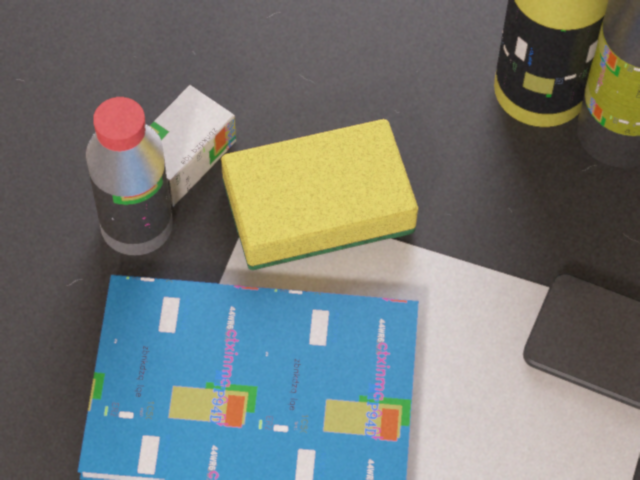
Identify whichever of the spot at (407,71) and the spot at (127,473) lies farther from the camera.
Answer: spot at (407,71)
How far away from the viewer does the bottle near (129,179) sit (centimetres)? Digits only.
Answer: 105.2
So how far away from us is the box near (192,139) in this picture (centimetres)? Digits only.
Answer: 113.6
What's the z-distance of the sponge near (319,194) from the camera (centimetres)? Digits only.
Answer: 111.8
